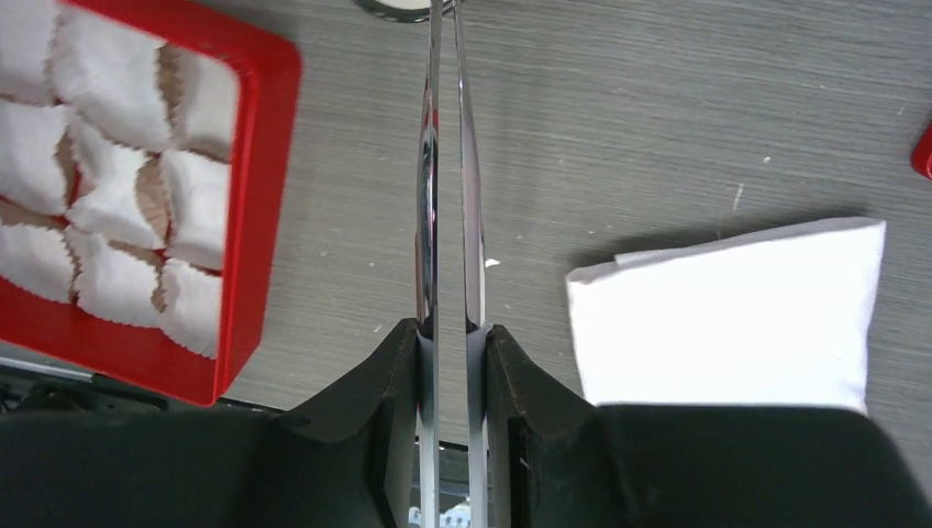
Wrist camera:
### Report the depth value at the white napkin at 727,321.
29.7 cm

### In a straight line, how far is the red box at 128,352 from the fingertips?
32.2 cm

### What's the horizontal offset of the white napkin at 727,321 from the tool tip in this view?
right by 17.1 cm

